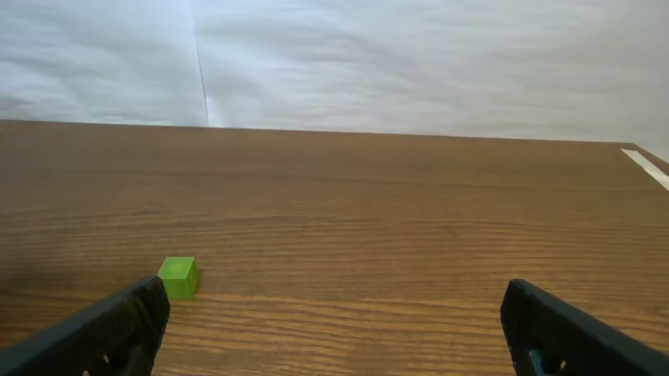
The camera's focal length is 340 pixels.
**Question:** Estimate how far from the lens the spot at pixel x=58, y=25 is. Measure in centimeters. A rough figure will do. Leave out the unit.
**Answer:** 54

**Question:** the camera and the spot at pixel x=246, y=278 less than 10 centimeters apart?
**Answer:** No

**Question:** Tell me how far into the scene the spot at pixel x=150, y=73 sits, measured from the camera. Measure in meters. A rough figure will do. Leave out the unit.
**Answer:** 0.58

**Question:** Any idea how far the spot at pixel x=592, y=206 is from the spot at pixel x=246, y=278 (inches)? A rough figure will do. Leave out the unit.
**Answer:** 18

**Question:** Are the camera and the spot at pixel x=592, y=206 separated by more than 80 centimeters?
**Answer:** No

